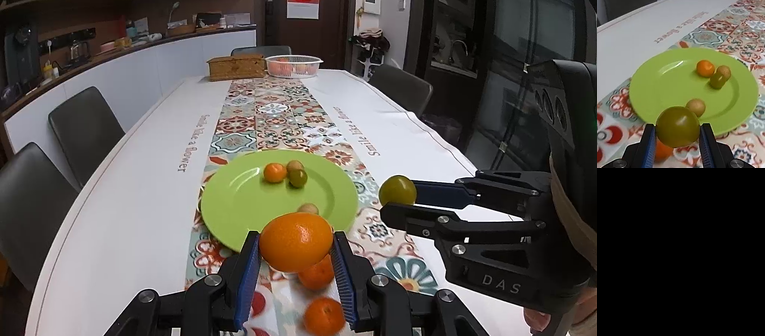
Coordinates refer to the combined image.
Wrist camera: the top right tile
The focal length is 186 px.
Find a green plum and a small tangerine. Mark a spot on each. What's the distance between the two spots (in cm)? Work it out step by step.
Green plum: pixel (677, 126), depth ≈ 11.1 cm
Small tangerine: pixel (705, 67), depth ≈ 32.9 cm
Gap across the image ≈ 6.9 cm
Depth gap = 32.9 − 11.1 = 21.8 cm
Total distance = √(gap across the image² + depth gap²) = √(6.9² + 21.8²) = 22.9 cm
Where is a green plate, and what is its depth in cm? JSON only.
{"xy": [675, 82], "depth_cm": 33.5}
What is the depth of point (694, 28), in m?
0.52
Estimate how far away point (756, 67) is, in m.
0.37
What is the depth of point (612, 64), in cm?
39.5
